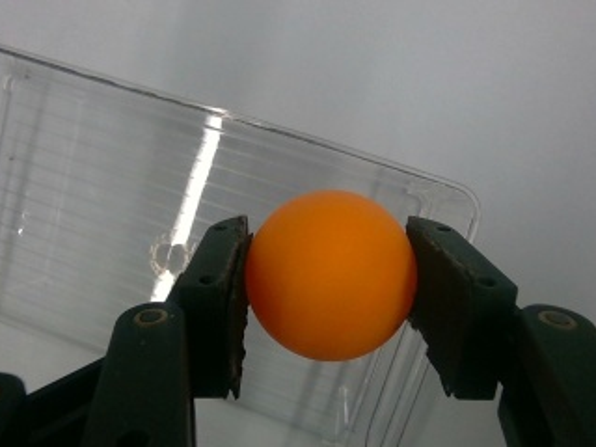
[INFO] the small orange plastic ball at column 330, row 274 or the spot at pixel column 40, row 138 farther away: spot at pixel column 40, row 138
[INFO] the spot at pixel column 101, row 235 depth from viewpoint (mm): 231
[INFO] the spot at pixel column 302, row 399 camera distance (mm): 227
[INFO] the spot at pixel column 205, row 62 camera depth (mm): 214
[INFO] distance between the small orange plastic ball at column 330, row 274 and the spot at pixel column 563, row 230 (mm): 176
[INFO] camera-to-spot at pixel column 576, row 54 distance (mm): 193
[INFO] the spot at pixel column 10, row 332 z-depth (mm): 246
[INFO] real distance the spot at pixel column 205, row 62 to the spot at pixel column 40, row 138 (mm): 109
